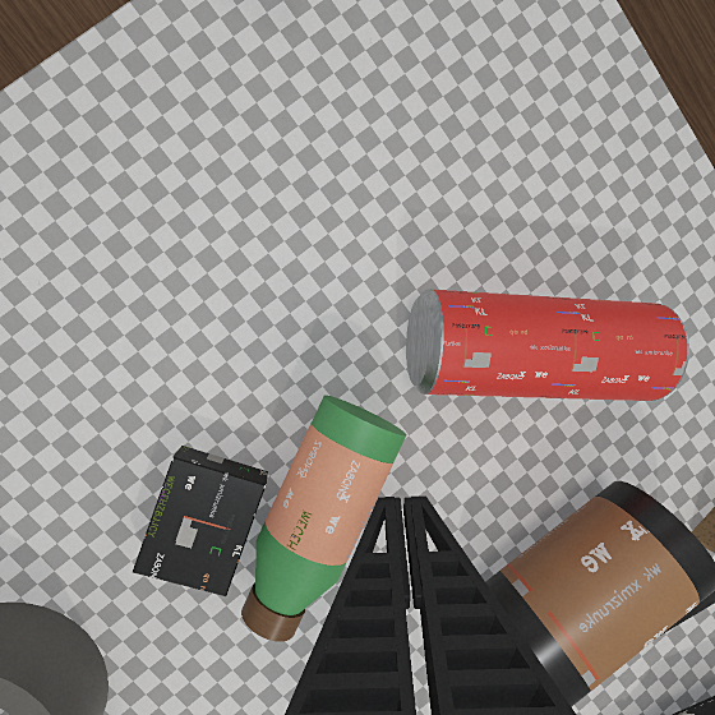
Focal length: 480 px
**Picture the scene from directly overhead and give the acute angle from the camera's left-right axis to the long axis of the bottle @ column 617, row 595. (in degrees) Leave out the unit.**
35

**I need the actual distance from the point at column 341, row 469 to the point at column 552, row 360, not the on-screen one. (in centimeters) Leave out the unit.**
11

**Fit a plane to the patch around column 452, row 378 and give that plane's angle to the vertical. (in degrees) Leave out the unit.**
53

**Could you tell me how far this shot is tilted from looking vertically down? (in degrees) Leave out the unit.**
9

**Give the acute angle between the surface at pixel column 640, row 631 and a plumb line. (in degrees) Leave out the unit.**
81

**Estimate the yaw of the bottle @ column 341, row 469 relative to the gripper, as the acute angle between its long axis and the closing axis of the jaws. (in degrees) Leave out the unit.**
63

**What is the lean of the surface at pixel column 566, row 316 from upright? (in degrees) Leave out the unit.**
51

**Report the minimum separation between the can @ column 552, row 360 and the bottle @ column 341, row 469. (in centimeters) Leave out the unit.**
2

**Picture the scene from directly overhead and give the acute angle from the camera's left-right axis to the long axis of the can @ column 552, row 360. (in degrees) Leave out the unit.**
3

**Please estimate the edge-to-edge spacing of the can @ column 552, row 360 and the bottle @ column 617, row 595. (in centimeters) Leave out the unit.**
5

